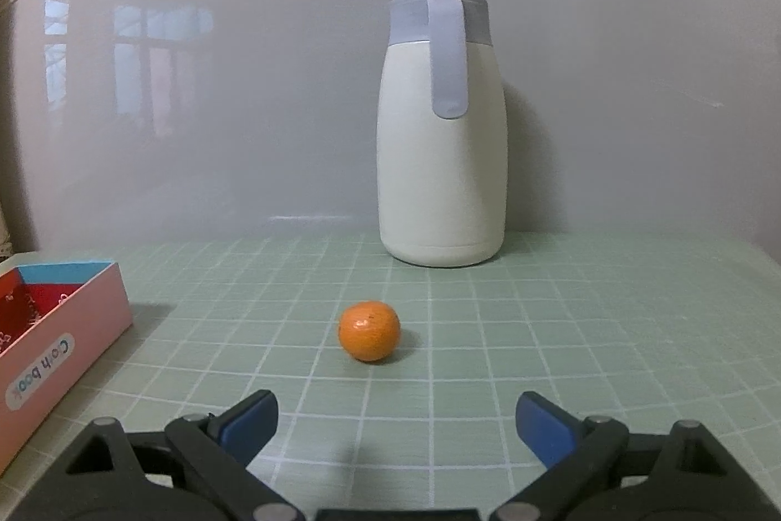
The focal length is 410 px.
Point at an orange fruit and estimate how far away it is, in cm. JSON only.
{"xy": [368, 331], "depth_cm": 23.9}
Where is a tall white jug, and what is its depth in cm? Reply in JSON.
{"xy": [442, 144], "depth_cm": 32.6}
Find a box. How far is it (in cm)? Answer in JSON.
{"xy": [49, 355], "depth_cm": 19.8}
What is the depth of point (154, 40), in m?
0.407
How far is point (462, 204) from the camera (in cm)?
35.1
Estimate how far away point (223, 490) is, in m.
0.061
